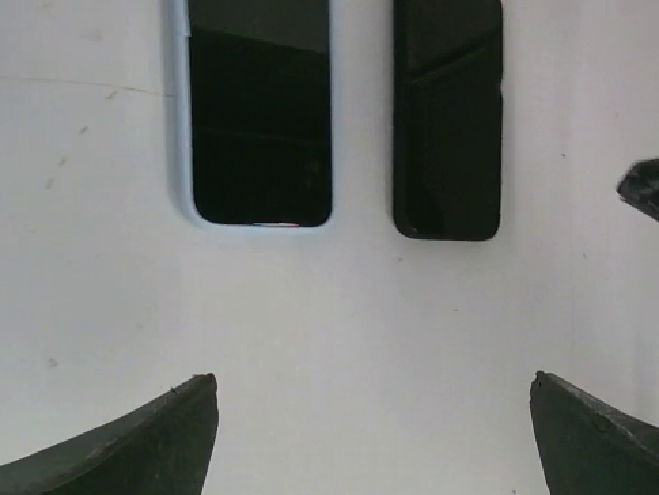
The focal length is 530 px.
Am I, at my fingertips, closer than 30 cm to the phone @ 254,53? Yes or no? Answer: Yes
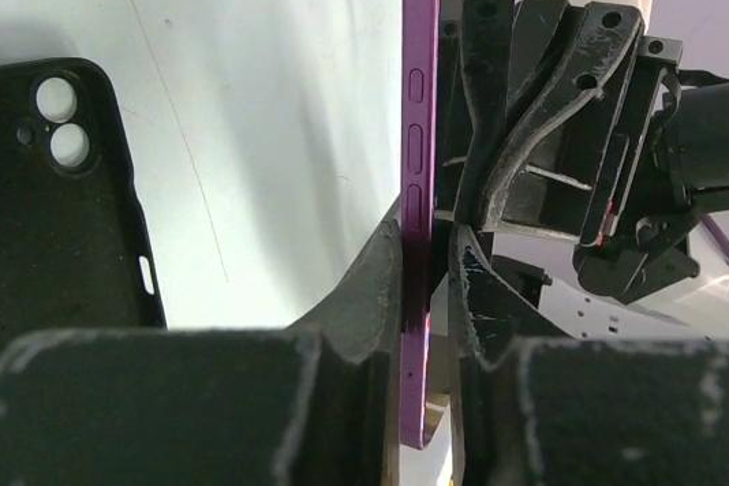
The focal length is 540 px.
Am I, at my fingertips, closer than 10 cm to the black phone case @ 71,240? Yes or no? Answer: No
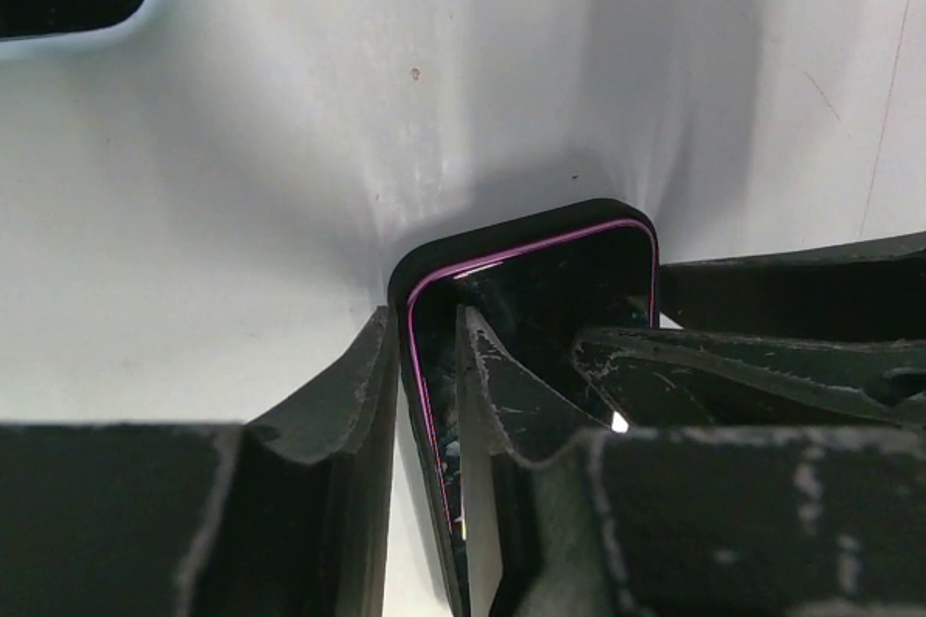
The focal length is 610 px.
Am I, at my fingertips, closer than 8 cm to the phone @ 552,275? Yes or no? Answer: Yes
